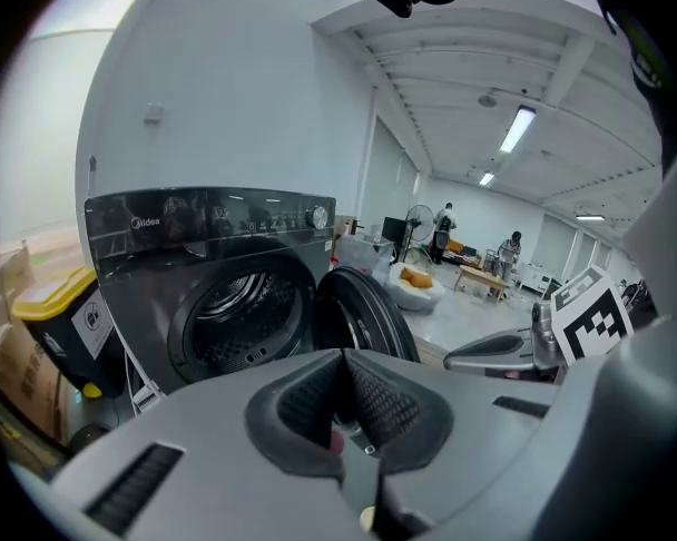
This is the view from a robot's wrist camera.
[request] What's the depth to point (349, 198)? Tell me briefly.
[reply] From the viewpoint of this photo, point (349, 198) is 192 cm away.
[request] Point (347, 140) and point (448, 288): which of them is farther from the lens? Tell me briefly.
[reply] Comparing how far point (347, 140) and point (448, 288) are from the camera, the farther is point (448, 288).
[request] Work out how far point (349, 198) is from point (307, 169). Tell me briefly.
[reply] The Euclidean distance from point (349, 198) to point (307, 169) measures 74 cm.
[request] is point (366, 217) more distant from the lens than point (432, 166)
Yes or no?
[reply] no
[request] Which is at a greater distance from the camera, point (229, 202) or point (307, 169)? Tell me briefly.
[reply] Comparing how far point (229, 202) and point (307, 169) are from the camera, the farther is point (307, 169).
